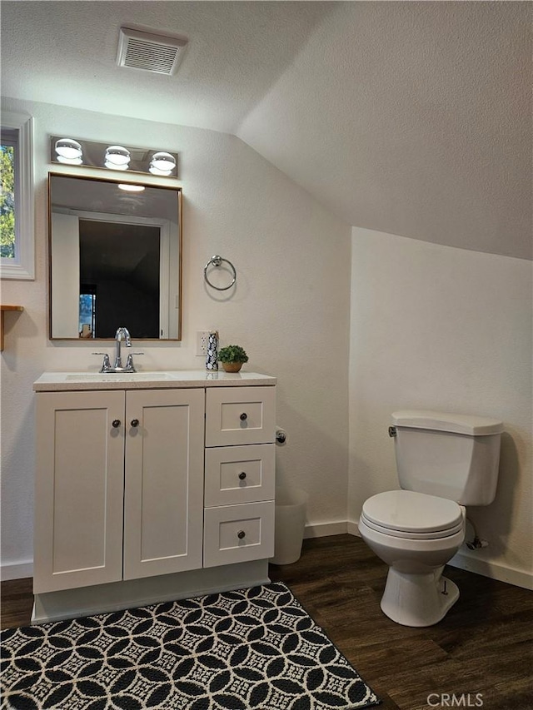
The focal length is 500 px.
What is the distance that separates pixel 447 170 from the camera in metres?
1.97

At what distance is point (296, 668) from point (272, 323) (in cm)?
166

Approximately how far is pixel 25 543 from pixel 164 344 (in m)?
1.14

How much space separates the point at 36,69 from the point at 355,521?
2740 millimetres

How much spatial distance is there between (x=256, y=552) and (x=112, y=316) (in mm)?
1313

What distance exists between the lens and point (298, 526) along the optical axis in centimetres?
252

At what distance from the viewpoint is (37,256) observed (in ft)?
7.75

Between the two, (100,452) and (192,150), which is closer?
(100,452)

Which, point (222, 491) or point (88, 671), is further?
point (222, 491)

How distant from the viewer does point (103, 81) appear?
2186 mm

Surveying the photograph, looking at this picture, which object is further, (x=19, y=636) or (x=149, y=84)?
(x=149, y=84)

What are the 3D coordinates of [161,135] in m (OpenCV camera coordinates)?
(-0.54, -1.12, 2.57)

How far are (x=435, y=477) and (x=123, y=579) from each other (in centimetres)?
141

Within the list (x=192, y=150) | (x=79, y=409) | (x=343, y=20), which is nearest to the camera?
(x=343, y=20)

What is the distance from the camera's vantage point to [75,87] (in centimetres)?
224

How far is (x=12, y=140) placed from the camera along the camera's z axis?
7.72ft

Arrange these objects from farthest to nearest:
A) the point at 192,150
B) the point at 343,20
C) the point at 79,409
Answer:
the point at 192,150
the point at 79,409
the point at 343,20

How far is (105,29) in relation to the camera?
182cm

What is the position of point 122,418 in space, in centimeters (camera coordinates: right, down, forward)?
(-58, 26, 204)

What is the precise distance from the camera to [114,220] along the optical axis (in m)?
2.49

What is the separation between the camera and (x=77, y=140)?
7.91ft

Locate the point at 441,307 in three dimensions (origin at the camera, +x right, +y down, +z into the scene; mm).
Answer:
(884, -239, 2543)

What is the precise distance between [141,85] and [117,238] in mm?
696
